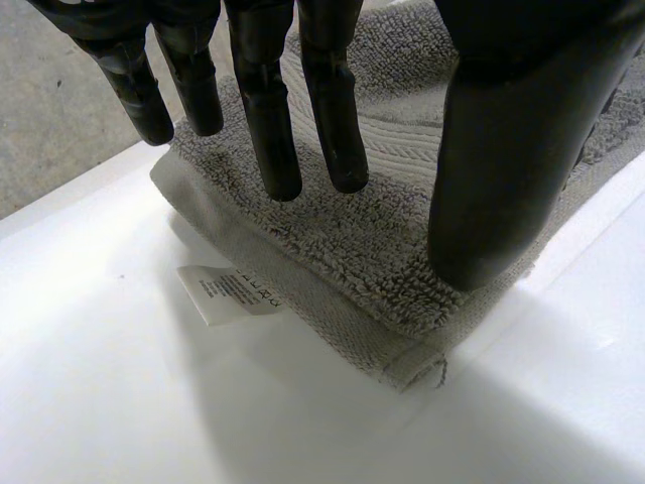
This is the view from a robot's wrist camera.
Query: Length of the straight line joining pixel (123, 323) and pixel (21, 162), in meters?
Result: The distance separating pixel (123, 323) and pixel (21, 162) is roughly 0.438 meters.
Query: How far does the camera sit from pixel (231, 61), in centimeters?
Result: Seen from the camera, pixel (231, 61) lies at a depth of 55.3 centimeters.
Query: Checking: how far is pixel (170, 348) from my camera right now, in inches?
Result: Pixel (170, 348) appears at a camera distance of 5.4 inches.
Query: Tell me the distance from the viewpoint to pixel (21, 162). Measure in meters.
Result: Pixel (21, 162) sits 0.471 meters from the camera.
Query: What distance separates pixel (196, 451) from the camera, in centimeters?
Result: The estimated depth of pixel (196, 451) from the camera is 10.0 centimeters.
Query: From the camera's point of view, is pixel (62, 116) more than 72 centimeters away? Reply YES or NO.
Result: NO
